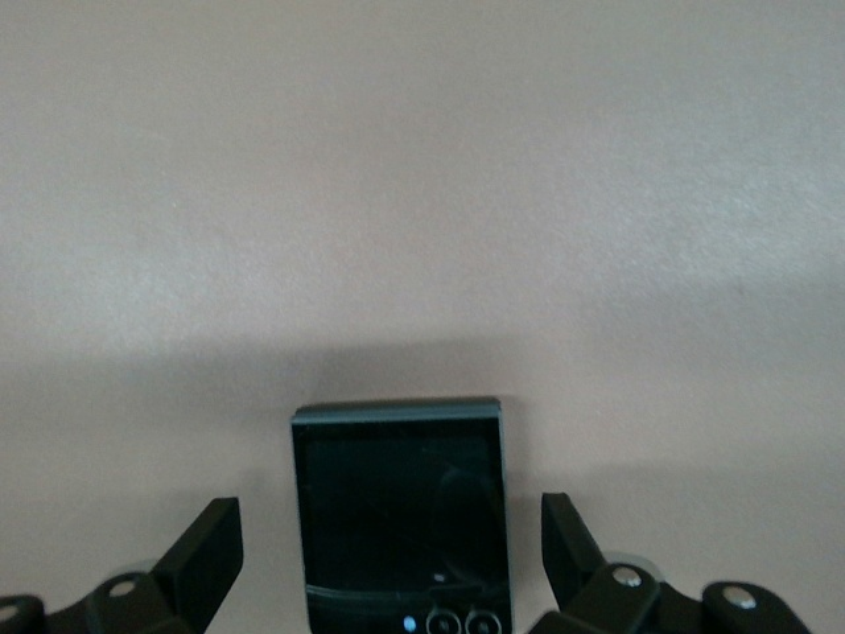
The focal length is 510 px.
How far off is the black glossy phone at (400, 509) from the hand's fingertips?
Around 0.006 m.
